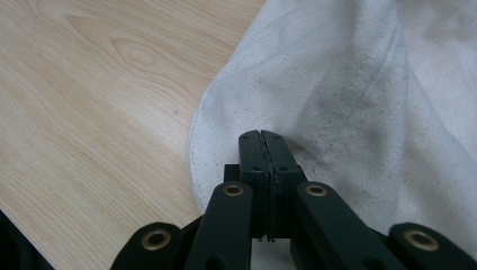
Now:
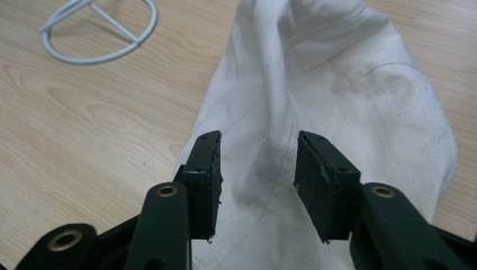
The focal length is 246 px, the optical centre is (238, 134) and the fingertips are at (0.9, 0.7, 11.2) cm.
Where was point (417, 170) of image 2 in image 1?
out of view
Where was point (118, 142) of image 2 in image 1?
[146, 83]
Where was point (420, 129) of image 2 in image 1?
out of view
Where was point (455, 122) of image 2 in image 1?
out of view
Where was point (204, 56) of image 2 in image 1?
out of view
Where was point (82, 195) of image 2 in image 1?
[100, 142]
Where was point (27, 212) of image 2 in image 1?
[35, 155]
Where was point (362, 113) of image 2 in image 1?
[469, 69]
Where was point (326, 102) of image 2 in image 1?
[413, 52]
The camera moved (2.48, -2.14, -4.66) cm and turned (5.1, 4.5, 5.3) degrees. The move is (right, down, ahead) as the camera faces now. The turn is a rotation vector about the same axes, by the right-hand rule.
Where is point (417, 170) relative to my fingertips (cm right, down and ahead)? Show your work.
Same point in image 1: out of view, so can't triangulate
Estimated depth ≈ 16.3 cm
Right of the camera ≈ 12.1 cm
Down from the camera ≈ 2.4 cm
Offset = (right, down, depth) - fingertips = (12.1, 2.4, 16.3) - (0.9, 0.7, 11.2) = (11.2, 1.7, 5.1) cm
Between the fingers? no
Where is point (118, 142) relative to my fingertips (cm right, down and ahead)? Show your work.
Same point in image 1: (146, 83)
Lens distortion: small
Without the rotation = (146, 83) rotated by (-5.1, -4.5, -5.3) degrees = (121, 114)
Shift in y = 114 - 142 = -28 px
Pixels from centre = 114 - 134 = -20 px
Depth = (focal length * move down - pixels from centre * move ahead) / shift = (246 * (-2.14) - (-20) * (-4.66)) / (-28) = (-526.44 - 93.2) / (-28) = -619.64 / (-28) = 22.1 cm
Right of the camera = (x - centre x) * depth / focal length = (118 - 238) * 22.1 / 246 = -10.8 cm
Down from the camera = (y - centre y) * depth / focal length = (142 - 134) * 22.1 / 246 = 0.7 cm
Offset = (right, down, depth) - fingertips = (-10.8, 0.7, 22.1) - (0.9, 0.7, 11.2) = (-11.7, 0.0, 10.9) cm
Between the fingers? no
